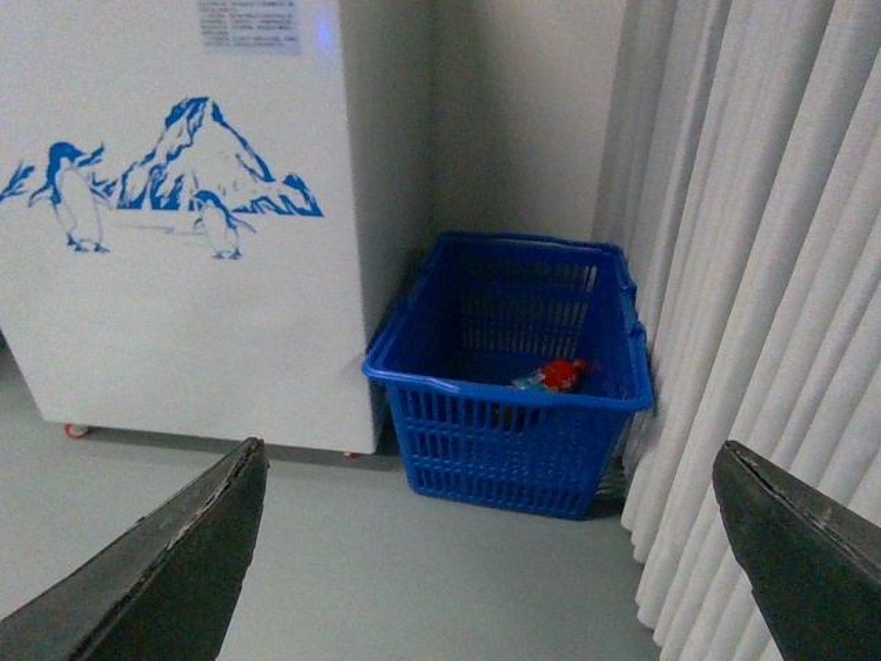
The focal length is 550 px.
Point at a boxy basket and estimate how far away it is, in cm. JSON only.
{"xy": [510, 439], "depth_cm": 74.5}
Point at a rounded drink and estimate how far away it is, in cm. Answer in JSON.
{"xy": [559, 373], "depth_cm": 93.0}
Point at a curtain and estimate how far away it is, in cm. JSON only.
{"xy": [771, 276], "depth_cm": 41.6}
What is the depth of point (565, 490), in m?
0.781
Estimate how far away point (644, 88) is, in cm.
76.4
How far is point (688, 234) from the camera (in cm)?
57.3
